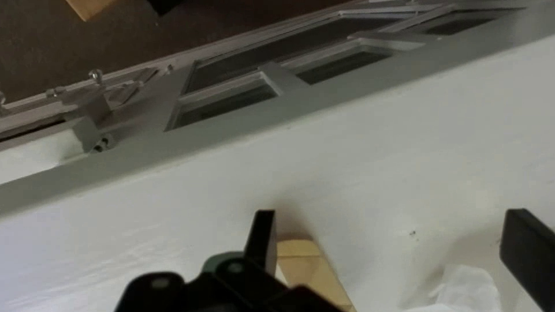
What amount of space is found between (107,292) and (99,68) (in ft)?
3.666

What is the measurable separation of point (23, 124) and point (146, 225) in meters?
0.362

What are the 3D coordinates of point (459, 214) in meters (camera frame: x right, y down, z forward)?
(0.104, 0.034, 0.233)

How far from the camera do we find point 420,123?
0.695 ft

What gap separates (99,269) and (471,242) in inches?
7.95

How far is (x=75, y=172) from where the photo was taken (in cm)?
22.3

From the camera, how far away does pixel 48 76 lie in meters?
1.216

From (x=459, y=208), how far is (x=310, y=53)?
1.248ft

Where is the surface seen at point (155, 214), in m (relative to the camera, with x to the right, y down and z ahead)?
(-0.057, 0.028, 0.206)

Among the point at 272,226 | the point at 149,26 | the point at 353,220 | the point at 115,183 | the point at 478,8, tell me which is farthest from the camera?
the point at 149,26

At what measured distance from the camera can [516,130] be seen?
0.222m

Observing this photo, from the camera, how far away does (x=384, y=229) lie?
228 mm

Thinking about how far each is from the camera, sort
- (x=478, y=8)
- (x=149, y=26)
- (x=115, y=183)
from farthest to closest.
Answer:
(x=149, y=26) > (x=478, y=8) > (x=115, y=183)

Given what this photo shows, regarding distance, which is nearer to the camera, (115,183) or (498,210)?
(115,183)

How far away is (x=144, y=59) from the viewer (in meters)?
1.217

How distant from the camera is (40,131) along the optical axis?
455 millimetres

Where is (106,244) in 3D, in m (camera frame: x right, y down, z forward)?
(-0.080, 0.042, 0.206)

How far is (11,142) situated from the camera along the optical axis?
0.443 metres

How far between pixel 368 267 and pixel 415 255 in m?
0.029

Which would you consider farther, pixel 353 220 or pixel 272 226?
pixel 353 220

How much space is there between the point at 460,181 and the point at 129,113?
463mm

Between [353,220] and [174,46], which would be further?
[174,46]

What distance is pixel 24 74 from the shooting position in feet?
3.973
